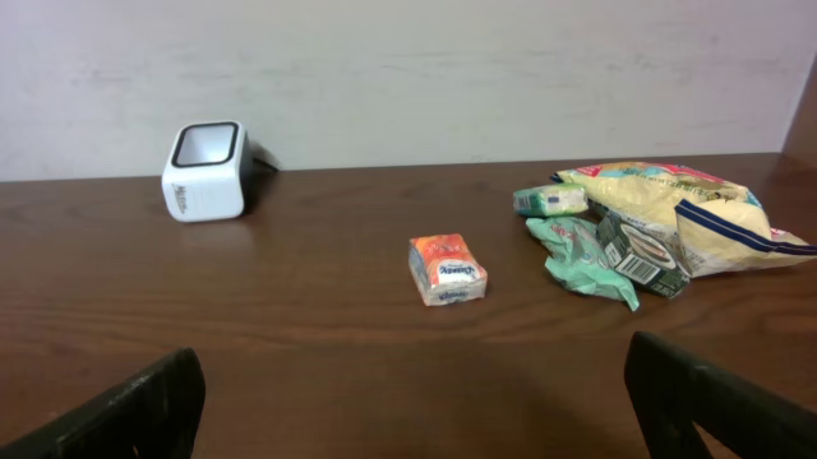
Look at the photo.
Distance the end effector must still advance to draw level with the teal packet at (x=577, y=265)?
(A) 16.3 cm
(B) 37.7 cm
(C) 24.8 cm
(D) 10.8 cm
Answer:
(C)
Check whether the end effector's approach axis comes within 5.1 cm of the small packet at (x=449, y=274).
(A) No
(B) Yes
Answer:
(A)
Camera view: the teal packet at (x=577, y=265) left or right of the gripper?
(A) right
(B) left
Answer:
(A)
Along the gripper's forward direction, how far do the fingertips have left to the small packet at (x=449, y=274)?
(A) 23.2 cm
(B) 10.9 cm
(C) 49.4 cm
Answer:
(A)
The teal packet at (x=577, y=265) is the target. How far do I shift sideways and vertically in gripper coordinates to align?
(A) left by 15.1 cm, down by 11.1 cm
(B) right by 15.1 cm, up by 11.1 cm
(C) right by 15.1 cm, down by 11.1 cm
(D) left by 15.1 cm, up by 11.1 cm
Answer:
(C)
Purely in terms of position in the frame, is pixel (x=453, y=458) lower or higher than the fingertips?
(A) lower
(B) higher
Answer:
(A)
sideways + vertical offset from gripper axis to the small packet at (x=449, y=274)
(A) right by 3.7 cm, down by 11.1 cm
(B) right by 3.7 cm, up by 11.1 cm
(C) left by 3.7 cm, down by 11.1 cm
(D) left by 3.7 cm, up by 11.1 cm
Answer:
(A)
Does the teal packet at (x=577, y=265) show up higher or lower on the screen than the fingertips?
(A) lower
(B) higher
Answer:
(B)
